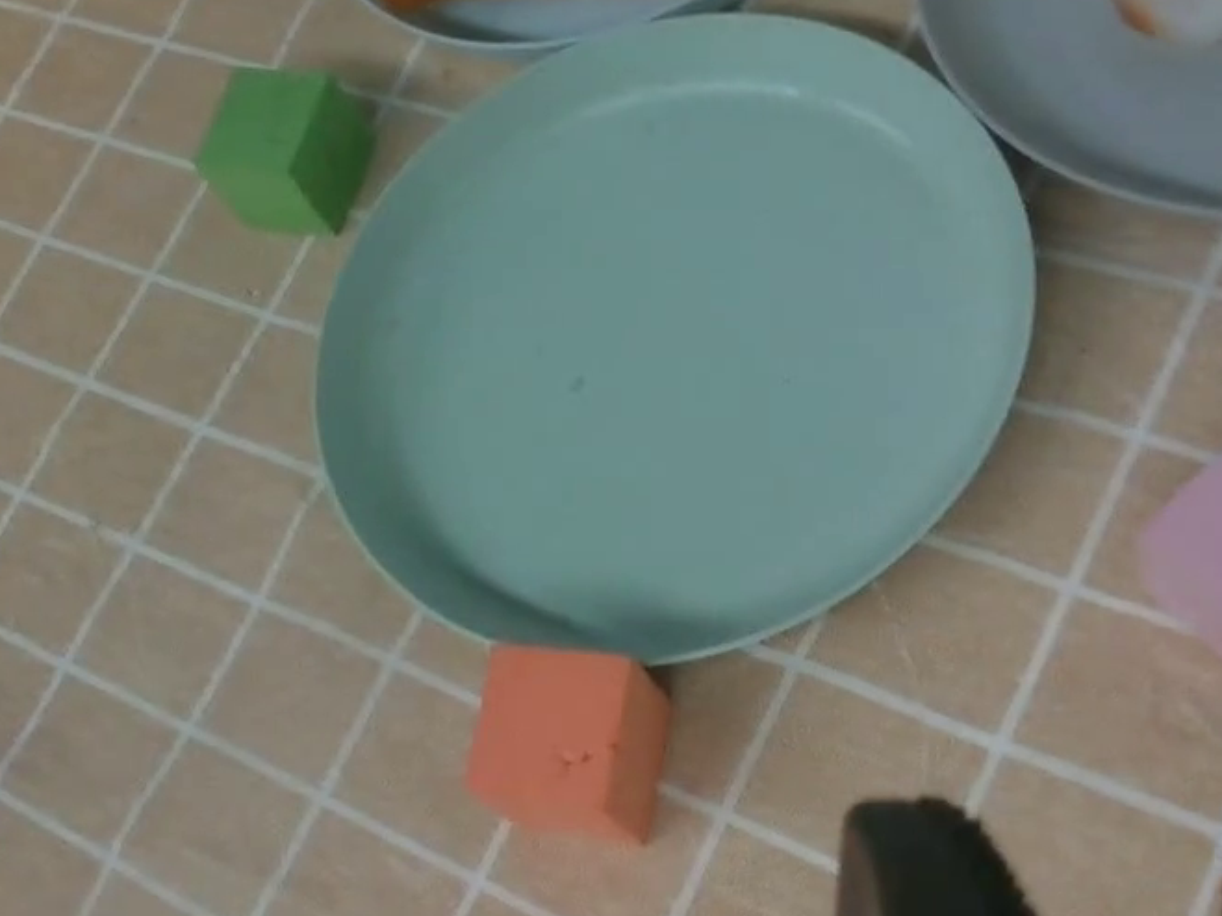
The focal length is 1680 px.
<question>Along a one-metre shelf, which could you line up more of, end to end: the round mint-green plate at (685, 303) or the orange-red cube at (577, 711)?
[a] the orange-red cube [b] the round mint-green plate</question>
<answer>[a] the orange-red cube</answer>
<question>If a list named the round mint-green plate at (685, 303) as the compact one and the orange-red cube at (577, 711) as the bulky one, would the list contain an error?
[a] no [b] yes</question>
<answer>[b] yes</answer>
